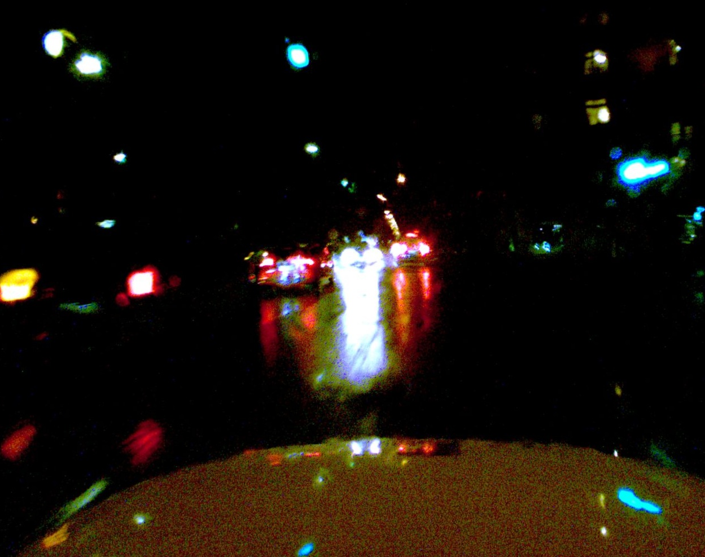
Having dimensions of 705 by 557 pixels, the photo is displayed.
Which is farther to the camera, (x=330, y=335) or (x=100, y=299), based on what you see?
(x=330, y=335)

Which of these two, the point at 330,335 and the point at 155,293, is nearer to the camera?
the point at 155,293

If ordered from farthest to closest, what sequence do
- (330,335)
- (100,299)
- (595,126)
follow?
(595,126) → (330,335) → (100,299)

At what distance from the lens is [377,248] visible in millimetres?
36955

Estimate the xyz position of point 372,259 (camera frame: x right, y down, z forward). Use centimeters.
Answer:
(151, -126, 3702)

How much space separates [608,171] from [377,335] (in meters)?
34.2

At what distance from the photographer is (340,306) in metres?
10.8

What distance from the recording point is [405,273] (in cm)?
3278

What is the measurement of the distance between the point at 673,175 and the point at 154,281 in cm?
3670

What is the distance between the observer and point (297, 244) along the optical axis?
1671 cm

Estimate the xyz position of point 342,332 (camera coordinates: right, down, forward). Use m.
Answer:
(-0.10, 0.80, 8.48)

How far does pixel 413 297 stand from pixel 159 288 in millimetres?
6073

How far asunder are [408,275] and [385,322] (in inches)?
945

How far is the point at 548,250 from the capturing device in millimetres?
38609

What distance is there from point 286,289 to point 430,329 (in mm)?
8730

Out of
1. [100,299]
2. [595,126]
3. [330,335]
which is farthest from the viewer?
[595,126]

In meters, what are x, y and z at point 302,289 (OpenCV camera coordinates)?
(-1.40, 0.31, 16.70)

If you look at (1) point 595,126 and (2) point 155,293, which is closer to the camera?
(2) point 155,293

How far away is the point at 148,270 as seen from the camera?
7371mm

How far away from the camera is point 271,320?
55.1 ft

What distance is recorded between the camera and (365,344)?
7.37 m

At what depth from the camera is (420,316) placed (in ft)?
31.7

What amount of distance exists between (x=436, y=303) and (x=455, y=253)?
134 feet
